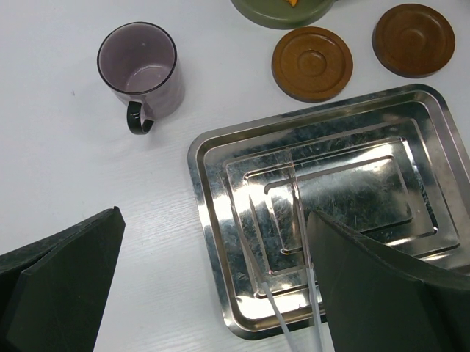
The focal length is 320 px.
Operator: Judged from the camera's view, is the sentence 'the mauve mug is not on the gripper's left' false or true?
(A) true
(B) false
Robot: (B) false
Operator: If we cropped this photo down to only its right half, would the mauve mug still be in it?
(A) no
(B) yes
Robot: (A) no
